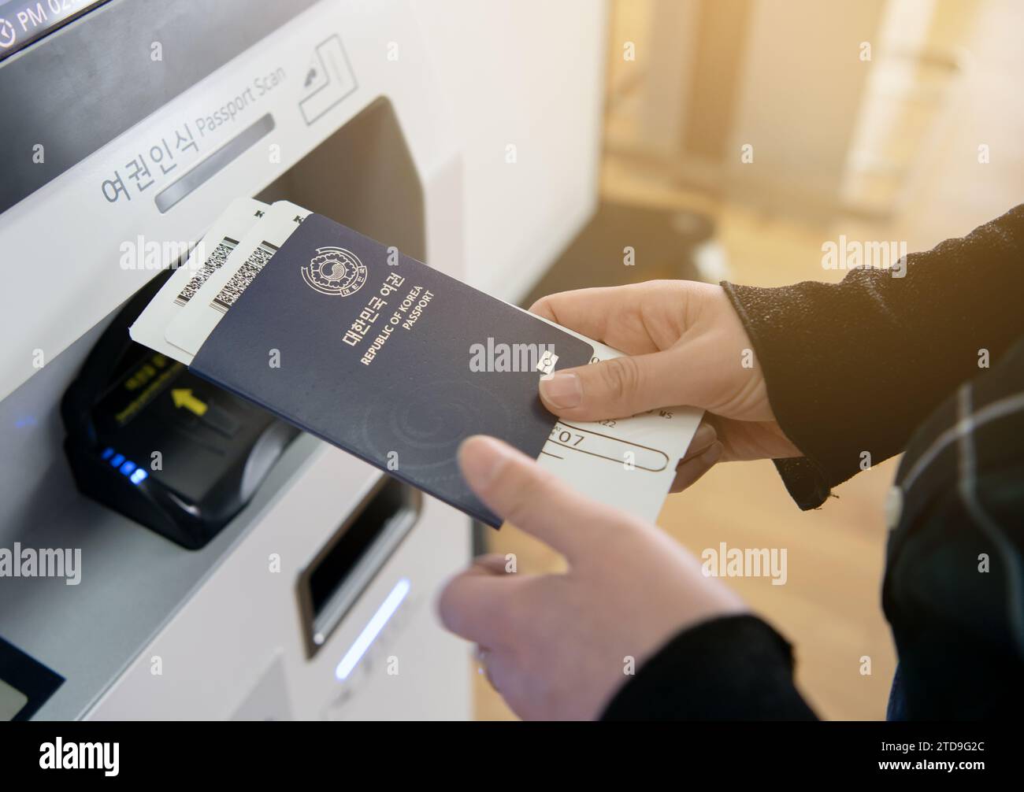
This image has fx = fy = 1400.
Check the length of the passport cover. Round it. Roughly 12 cm
